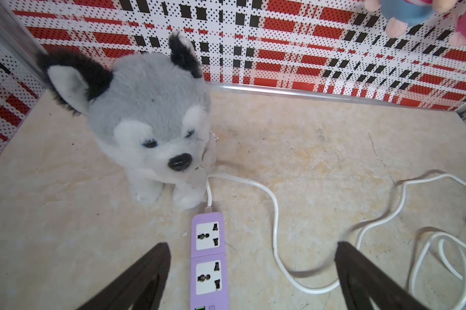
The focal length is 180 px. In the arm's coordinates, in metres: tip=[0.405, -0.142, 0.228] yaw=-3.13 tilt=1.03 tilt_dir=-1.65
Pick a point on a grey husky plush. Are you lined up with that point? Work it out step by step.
Grey husky plush: pixel (150, 120)
Where the gripper would land if it went straight down: (230, 262)
Gap right in the picture ≈ -0.081 m
Gap up in the picture ≈ 0.088 m
Picture right, in the arm's axes = (cos(yaw), sin(yaw)) = (cos(-3.13), sin(-3.13)) = (-1.000, -0.012)
Picture up, in the arm's axes = (-sin(yaw), cos(yaw)) = (0.012, -1.000)
Move = gap right × picture right + gap up × picture up = -0.081 × (-1.000, -0.012) + 0.088 × (0.012, -1.000) = (0.082, -0.087) m
Target = tip + move = (0.405, -0.142) + (0.082, -0.087) = (0.487, -0.229) m
Length of the move = √(0.082² + (-0.087)²) = 0.120 m
Lined up (within 0.02 m)? 0.120 ≥ 0.02, so no
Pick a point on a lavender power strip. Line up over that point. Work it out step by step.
Lavender power strip: pixel (207, 257)
Where the gripper would land if it went straight down: (230, 262)
Gap right in the picture ≈ -0.034 m
Gap up in the picture ≈ 0.005 m
Picture right, in the arm's axes = (cos(yaw), sin(yaw)) = (cos(-3.13), sin(-3.13)) = (-1.000, -0.012)
Picture up, in the arm's axes = (-sin(yaw), cos(yaw)) = (0.012, -1.000)
Move = gap right × picture right + gap up × picture up = -0.034 × (-1.000, -0.012) + 0.005 × (0.012, -1.000) = (0.034, -0.005) m
Target = tip + move = (0.405, -0.142) + (0.034, -0.005) = (0.439, -0.147) m
Length of the move = √(0.034² + (-0.005)²) = 0.034 m
Lined up already (within 0.02 m)? 0.034 ≥ 0.02, so no
